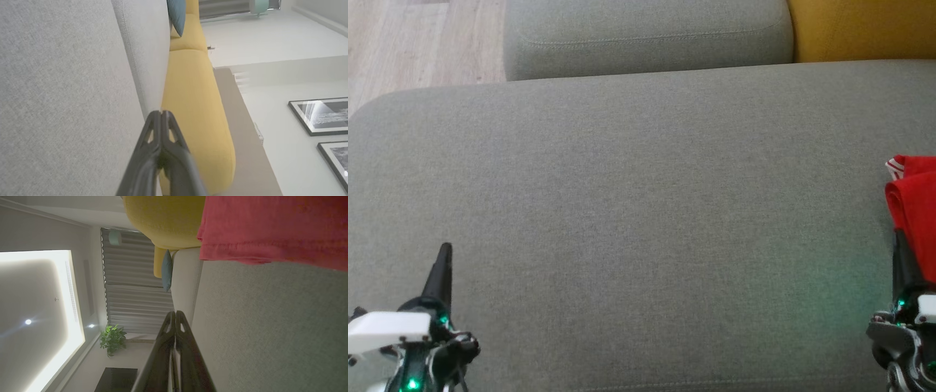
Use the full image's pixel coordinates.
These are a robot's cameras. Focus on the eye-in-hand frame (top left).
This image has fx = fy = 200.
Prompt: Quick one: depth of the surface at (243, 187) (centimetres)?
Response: 99.4 centimetres

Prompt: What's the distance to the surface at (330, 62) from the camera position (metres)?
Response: 1.997 metres

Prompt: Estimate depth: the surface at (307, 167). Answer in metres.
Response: 1.339 metres

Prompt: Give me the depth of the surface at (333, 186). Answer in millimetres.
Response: 1215 millimetres

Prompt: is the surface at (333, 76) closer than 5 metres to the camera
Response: yes

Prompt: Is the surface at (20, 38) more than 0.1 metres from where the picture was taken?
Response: yes

